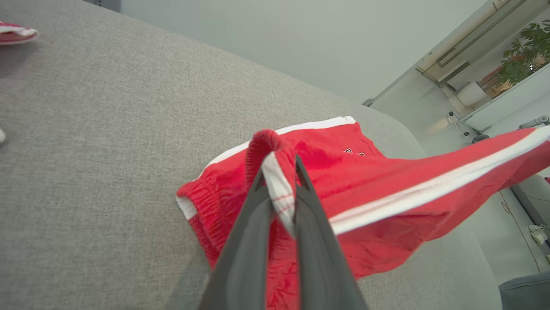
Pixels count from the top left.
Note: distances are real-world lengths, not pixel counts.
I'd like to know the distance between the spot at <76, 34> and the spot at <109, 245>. The distance from the spot at <76, 34> to the spot at <109, 245> is 197 millimetres.
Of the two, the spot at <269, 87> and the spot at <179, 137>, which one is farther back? From the camera's viewpoint, the farther of the spot at <269, 87> and the spot at <179, 137> is the spot at <269, 87>.
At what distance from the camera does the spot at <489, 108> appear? From the look of it, the spot at <489, 108> is 2691 millimetres from the camera.
